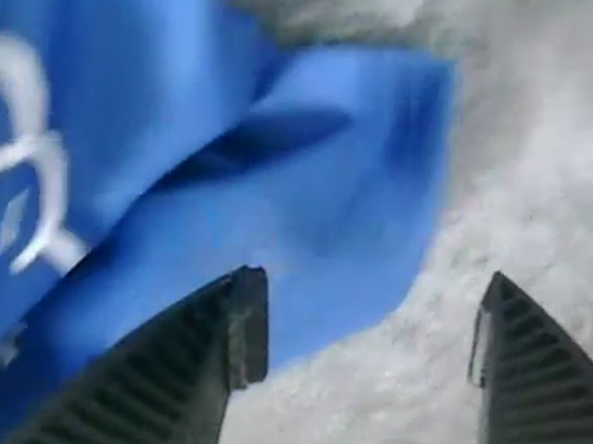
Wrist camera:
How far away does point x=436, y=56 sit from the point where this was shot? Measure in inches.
6.0 inches
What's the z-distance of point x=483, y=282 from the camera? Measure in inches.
7.4 inches
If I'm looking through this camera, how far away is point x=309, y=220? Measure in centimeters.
17.4 centimeters
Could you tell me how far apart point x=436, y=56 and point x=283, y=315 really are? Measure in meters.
0.077 meters
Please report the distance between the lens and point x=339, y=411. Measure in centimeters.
22.4 centimeters
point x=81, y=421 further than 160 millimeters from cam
no
